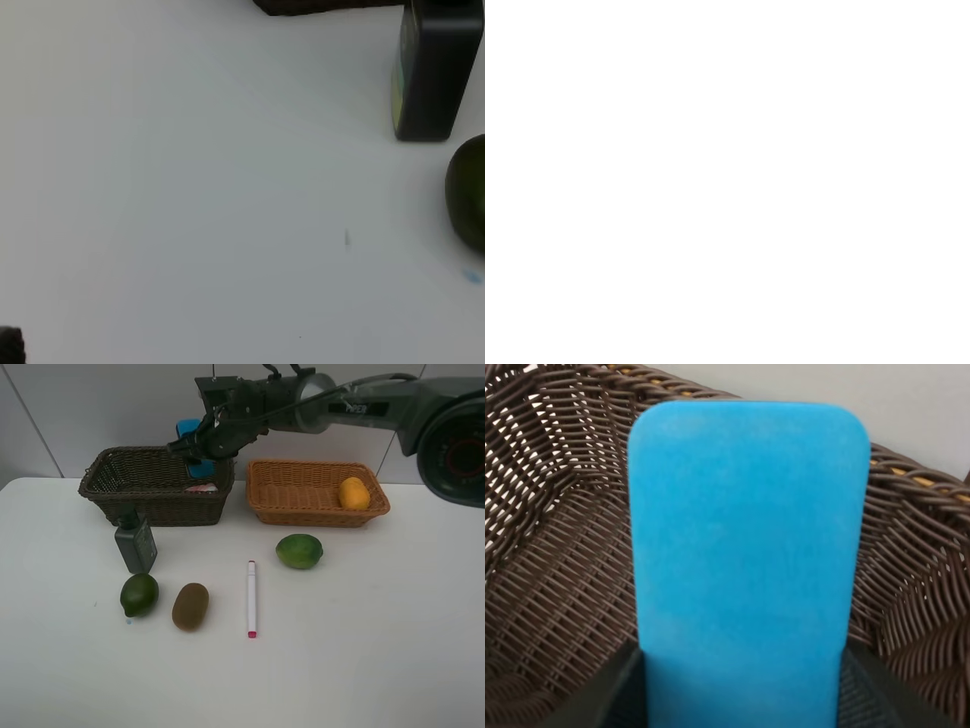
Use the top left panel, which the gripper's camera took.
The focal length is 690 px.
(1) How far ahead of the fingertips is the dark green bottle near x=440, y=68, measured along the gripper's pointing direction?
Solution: The dark green bottle near x=440, y=68 is 0.278 m ahead.
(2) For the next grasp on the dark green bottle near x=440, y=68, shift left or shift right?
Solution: Right for the dark green bottle near x=440, y=68.
